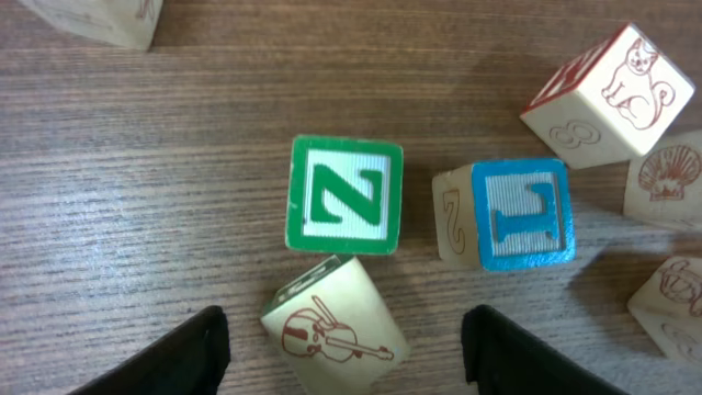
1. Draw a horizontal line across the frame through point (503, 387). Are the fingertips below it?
no
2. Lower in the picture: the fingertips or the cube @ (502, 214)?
the fingertips
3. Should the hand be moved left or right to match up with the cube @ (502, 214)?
right
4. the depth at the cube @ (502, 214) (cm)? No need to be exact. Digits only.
10
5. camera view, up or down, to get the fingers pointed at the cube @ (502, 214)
up
